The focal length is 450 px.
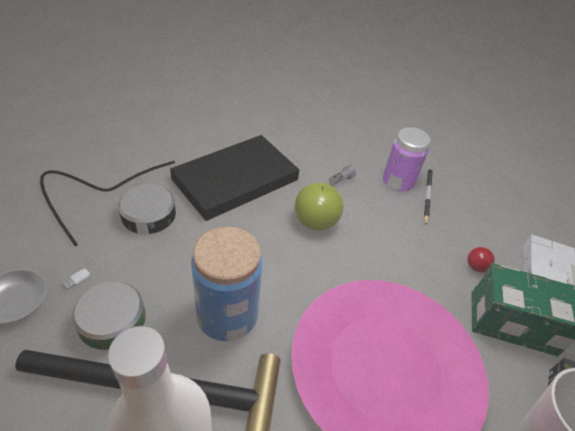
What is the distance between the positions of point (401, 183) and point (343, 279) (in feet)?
0.76

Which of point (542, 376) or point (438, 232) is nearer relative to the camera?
point (542, 376)

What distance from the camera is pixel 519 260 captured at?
0.73m

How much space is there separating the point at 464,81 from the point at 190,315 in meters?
0.92

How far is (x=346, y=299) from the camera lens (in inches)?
24.88

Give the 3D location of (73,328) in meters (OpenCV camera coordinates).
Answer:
(-0.277, 0.146, 0.578)

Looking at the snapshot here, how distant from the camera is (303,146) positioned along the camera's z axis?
88.6 cm

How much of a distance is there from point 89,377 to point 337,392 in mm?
292

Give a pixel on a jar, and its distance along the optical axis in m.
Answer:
(226, 283), 0.490 m

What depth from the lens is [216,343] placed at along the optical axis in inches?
22.91

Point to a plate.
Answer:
(387, 362)

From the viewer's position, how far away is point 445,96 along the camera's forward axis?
42.25 inches

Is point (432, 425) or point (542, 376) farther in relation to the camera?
point (542, 376)

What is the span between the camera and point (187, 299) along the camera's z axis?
0.62 m

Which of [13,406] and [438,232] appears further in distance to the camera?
[438,232]

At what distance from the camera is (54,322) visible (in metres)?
0.58

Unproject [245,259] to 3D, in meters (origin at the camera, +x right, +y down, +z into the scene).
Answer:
(-0.047, 0.050, 0.503)

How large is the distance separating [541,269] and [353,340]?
325 mm

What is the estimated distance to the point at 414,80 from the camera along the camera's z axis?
111.3 cm
